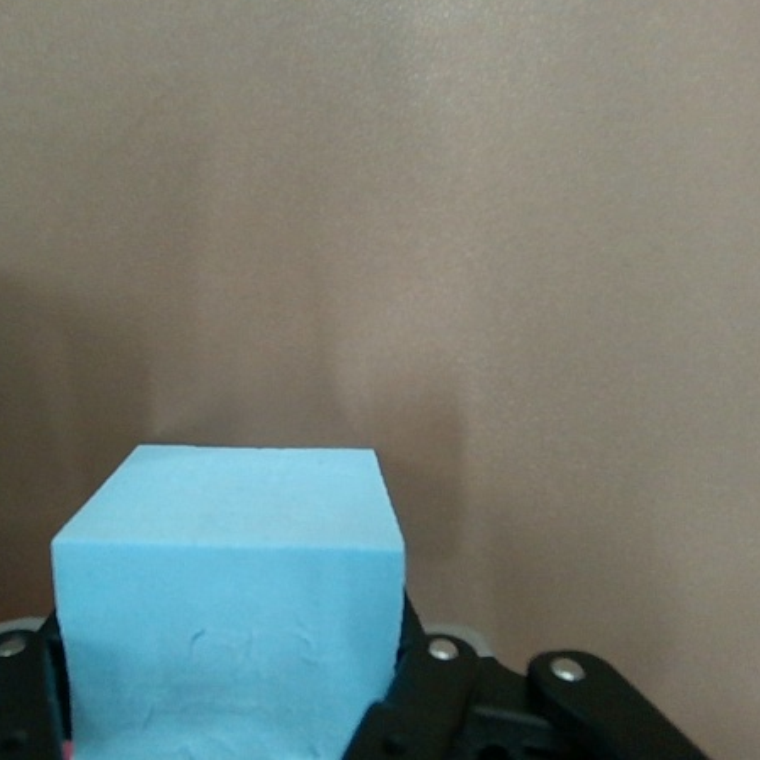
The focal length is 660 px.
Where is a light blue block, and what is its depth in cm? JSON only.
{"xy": [229, 581], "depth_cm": 10.8}
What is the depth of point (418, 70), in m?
0.15
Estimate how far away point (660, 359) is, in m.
0.16
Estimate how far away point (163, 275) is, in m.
0.16
